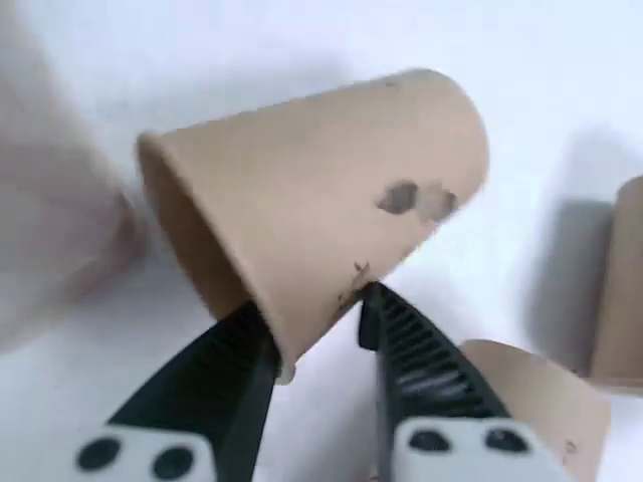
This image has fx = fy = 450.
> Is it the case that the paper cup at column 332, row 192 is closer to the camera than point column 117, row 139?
yes
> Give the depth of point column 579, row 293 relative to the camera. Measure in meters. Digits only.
0.196
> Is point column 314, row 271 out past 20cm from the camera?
no
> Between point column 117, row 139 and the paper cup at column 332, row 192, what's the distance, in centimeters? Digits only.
8.9
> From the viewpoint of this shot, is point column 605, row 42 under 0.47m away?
yes
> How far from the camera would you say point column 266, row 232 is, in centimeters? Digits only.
9.6
